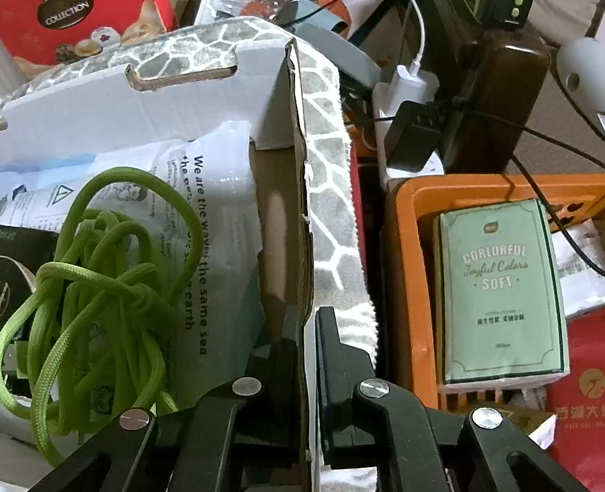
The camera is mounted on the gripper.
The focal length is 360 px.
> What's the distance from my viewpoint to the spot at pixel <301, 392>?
about 3.2 inches
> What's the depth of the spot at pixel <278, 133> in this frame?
about 6.9 inches
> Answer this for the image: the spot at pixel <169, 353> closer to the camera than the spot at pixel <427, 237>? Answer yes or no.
yes
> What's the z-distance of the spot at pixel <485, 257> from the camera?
about 8.8 inches
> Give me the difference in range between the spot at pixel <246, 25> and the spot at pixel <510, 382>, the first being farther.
about 2.9 inches
